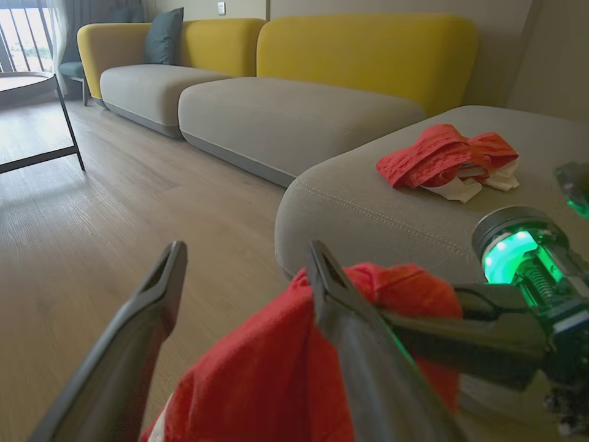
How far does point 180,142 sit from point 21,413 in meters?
1.455

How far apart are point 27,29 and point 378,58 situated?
306.1 centimetres

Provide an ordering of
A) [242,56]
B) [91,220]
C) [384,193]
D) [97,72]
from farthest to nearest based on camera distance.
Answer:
[97,72]
[242,56]
[91,220]
[384,193]

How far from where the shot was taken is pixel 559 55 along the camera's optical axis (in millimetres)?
1289

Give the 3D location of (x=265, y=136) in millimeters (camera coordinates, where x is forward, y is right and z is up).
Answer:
(1162, -114, 333)

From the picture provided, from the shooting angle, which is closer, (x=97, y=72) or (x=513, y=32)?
(x=513, y=32)

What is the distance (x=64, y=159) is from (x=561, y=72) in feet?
7.637

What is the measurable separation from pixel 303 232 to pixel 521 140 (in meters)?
0.598

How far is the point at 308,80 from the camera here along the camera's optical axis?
1.577 meters

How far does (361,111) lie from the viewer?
3.439 feet

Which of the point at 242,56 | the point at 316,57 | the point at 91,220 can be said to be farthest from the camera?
the point at 242,56

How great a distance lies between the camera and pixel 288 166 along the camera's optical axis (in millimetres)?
1139

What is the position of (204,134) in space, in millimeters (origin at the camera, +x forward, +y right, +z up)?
(1424, -447, 431)

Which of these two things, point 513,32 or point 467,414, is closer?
point 467,414

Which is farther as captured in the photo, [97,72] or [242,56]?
[97,72]

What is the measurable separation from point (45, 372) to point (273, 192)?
937 millimetres

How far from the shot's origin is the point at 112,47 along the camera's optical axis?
6.750 ft

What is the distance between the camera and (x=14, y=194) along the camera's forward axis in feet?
3.624

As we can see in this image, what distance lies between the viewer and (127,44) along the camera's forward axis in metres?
2.118

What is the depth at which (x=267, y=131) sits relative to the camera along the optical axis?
45.23 inches

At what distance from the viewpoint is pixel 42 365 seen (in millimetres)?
584

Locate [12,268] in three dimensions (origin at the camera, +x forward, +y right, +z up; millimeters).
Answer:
(788, -844, -146)

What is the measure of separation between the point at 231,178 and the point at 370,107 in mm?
652
